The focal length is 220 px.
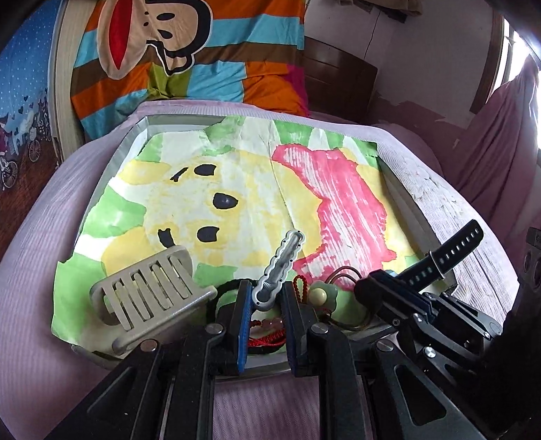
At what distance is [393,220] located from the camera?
0.254m

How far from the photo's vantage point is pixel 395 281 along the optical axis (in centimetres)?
12.4

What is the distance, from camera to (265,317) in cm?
12.2

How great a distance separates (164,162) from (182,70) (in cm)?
98.8

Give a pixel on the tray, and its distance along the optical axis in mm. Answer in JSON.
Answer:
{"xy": [130, 144], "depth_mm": 172}

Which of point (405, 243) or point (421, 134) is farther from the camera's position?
point (421, 134)

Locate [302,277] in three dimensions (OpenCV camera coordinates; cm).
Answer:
(2.1, 3.8, 14.1)

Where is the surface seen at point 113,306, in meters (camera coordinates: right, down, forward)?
(-0.063, 0.033, 0.063)

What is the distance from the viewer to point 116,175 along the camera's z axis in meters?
0.148

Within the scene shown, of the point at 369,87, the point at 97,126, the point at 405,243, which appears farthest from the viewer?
the point at 369,87

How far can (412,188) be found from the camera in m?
0.302

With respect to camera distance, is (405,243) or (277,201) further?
(405,243)

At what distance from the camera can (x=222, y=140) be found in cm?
23.6

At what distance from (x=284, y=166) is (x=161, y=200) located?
0.143 m

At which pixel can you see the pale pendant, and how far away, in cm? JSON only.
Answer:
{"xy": [321, 294], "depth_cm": 12.7}

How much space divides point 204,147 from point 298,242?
0.166m

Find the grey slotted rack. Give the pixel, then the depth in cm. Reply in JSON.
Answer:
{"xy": [147, 291], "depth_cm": 7.5}

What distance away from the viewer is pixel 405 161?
1.128 ft

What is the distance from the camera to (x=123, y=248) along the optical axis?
0.123 m

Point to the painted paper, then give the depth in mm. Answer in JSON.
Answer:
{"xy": [234, 186], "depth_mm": 204}

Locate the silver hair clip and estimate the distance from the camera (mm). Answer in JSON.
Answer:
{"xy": [281, 263], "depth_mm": 117}

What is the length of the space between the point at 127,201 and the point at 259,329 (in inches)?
5.64
